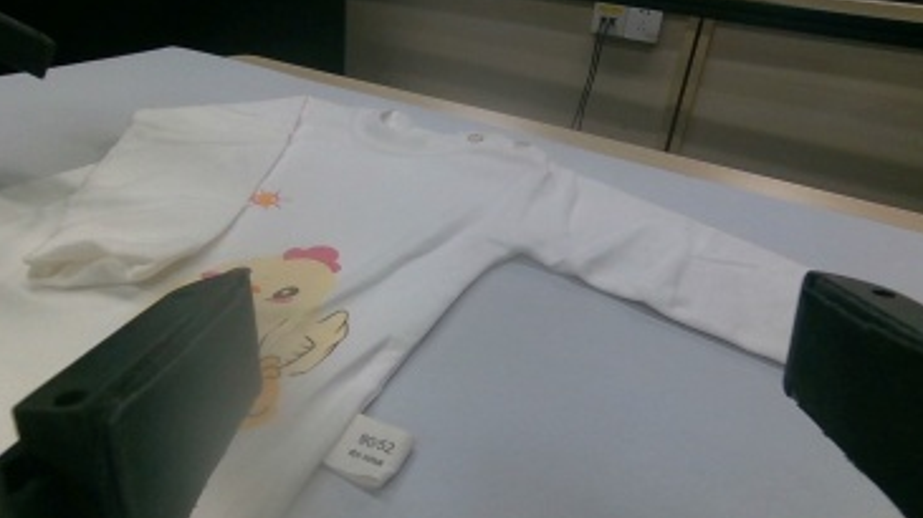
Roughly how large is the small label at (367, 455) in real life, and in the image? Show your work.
Actual size ≈ 2.2 cm
Edges: (352, 479), (388, 424)
Size in the image = sqrt((388 - 352)^2 + (479 - 424)^2) = 66 px
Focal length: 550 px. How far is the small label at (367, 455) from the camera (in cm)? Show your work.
Distance = focal length * actual size / size in the image = 550 * 2.2 / 66 = 18.3 cm
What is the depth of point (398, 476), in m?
0.18
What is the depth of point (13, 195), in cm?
30.6
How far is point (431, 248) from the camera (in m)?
0.29
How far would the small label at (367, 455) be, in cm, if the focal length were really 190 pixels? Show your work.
Distance = focal length * actual size / size in the image = 190 * 2.2 / 66 = 6.3 cm
